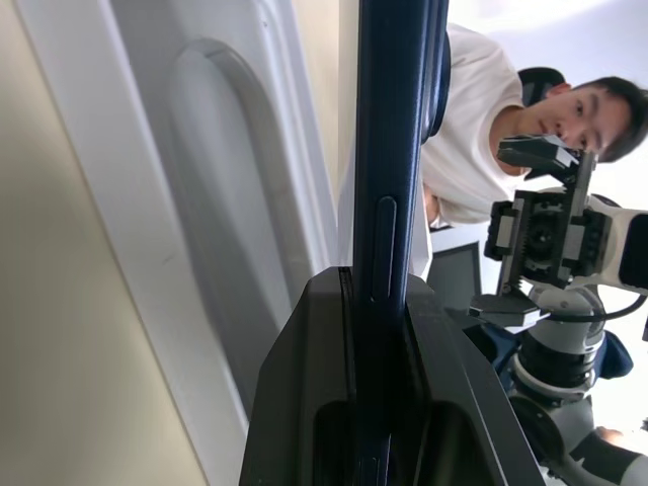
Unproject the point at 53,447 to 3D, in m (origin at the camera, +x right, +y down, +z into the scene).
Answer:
(-0.049, 0.036, 0.071)

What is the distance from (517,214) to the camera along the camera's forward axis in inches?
9.44

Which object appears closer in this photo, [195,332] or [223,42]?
[195,332]

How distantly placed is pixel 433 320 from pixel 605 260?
206 mm

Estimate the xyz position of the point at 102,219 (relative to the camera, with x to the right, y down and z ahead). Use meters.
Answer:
(-0.046, -0.006, 0.082)

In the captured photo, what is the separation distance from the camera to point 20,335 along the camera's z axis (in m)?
0.066

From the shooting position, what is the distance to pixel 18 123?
2.66 inches

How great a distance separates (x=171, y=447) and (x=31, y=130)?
0.255ft

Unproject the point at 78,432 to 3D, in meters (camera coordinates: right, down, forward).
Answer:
(-0.047, 0.036, 0.075)

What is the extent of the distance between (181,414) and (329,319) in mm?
56

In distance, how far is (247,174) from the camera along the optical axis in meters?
0.141

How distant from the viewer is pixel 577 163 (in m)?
0.218

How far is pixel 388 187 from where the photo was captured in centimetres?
6.4

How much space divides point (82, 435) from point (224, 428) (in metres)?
0.039

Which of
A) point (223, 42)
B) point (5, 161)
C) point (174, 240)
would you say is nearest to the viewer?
point (5, 161)

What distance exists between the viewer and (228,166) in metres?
0.131

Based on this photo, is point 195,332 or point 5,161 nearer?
point 5,161

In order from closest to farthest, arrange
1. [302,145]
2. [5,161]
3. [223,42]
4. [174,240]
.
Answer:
[5,161] < [174,240] < [223,42] < [302,145]

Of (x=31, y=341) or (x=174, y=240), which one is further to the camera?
(x=174, y=240)

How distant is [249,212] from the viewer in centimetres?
14.2

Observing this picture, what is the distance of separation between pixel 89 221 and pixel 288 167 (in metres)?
0.091

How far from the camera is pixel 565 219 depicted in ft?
0.734

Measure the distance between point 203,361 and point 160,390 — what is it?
0.012 meters
